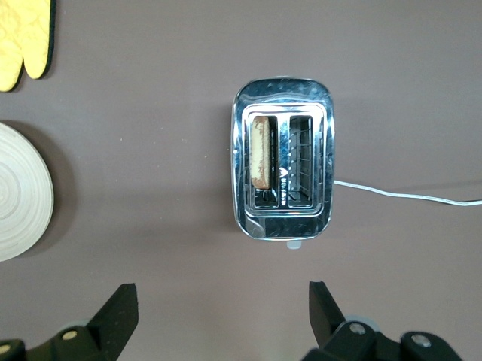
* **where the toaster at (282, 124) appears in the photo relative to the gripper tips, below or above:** above
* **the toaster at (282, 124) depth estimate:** 0.430 meters
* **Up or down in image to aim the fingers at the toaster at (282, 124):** up
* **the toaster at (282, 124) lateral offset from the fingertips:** right 0.071 meters
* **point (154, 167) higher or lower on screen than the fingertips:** higher
